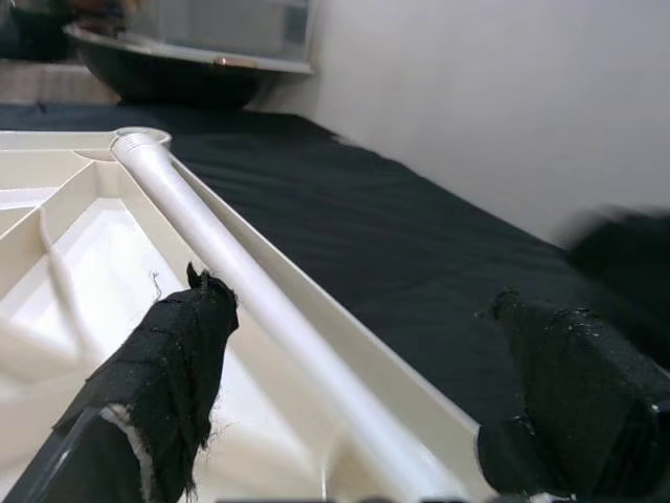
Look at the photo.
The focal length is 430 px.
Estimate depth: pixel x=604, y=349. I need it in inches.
Close to 2.8 inches.
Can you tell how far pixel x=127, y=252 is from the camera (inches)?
It's 10.7 inches away.
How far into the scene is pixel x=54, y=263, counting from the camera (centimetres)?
Close to 24.9 centimetres.
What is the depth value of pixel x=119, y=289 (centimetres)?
Close to 23.8 centimetres.
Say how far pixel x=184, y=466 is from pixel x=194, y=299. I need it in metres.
Estimated: 0.030 metres.
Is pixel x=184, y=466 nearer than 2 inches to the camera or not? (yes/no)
No
